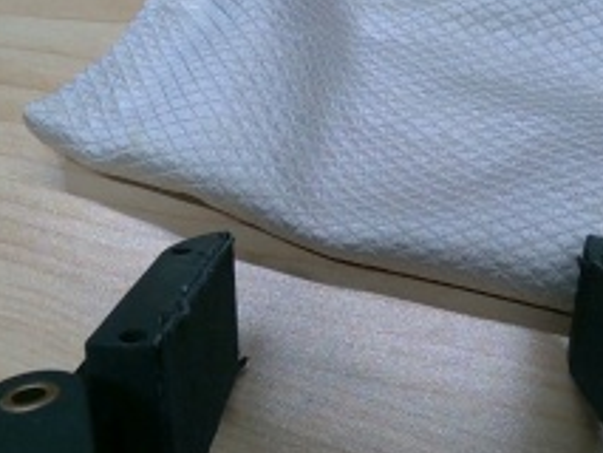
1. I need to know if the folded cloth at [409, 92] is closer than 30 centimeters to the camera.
Yes
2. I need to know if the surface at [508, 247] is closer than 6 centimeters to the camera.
No
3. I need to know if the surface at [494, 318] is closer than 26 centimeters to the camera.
Yes
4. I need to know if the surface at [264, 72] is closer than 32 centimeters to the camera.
Yes
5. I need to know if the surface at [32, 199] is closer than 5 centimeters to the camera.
No
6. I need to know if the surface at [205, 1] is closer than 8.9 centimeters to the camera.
No
